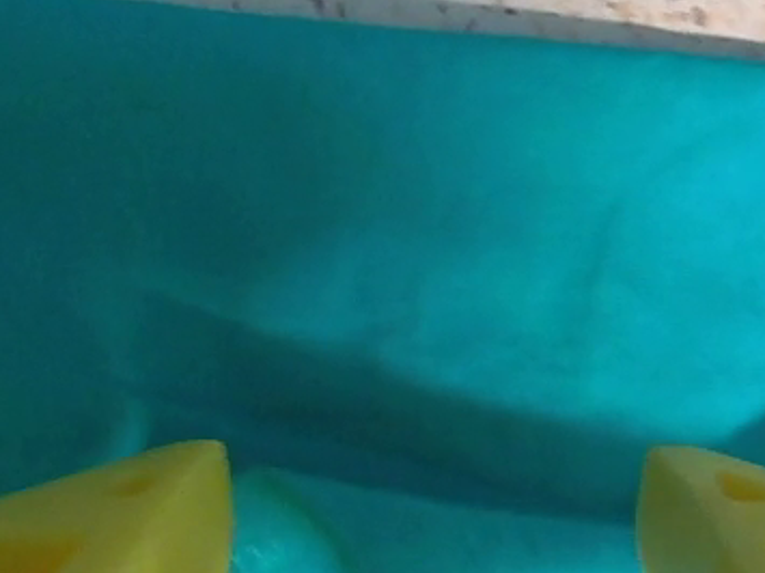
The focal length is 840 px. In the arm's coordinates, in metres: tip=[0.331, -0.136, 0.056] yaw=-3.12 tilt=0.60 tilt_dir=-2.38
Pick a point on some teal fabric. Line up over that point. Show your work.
Teal fabric: at (57, 233)
Going straight down, the gripper lands at: (326, 392)
Offset right in the image ~ -0.036 m
Offset up in the image ~ 0.026 m
Image right, in the arm's axes = (cos(yaw), sin(yaw)) = (cos(-3.12), sin(-3.12)) = (-1.000, -0.022)
Image up, in the arm's axes = (-sin(yaw), cos(yaw)) = (0.022, -1.000)
Move = offset right * image right + offset up * image up = -0.036 * (-1.000, -0.022) + 0.026 * (0.022, -1.000) = (0.037, -0.025) m
New position = tip + move = (0.331, -0.136) + (0.037, -0.025) = (0.368, -0.161) m
Length of the move = sqrt(0.037**2 + (-0.025)**2) = 0.045 m
Lined up to begin with (within 0.02 m)? 0.045 >= 0.02, so no
